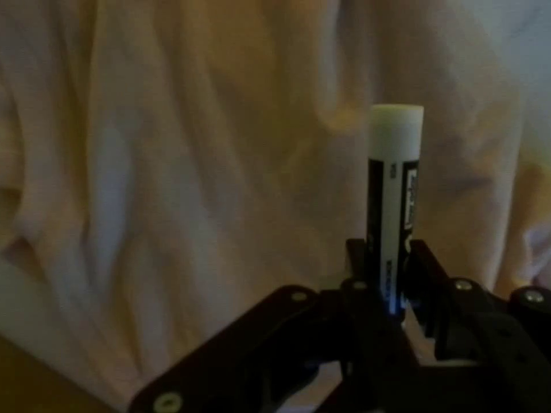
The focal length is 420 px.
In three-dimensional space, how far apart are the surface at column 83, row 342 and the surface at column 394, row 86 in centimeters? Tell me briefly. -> 21.3 centimetres or so.
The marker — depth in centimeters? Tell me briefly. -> 13.6 centimetres.
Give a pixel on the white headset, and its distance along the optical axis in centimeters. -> I don't see any white headset in this image.
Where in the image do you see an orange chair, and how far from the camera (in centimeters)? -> I can't spot any orange chair.
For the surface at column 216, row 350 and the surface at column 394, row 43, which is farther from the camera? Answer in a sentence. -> The surface at column 394, row 43, it's more distant.
